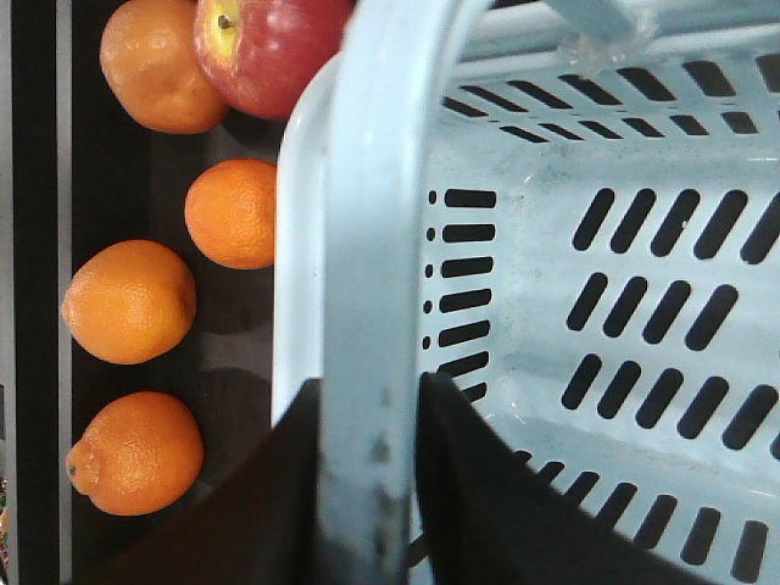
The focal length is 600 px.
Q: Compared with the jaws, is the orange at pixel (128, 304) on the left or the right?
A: Left.
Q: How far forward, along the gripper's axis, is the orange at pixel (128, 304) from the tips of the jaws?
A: Around 28.9cm.
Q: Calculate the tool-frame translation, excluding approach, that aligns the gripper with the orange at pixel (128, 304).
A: Left: 17.0cm, down: 11.0cm.
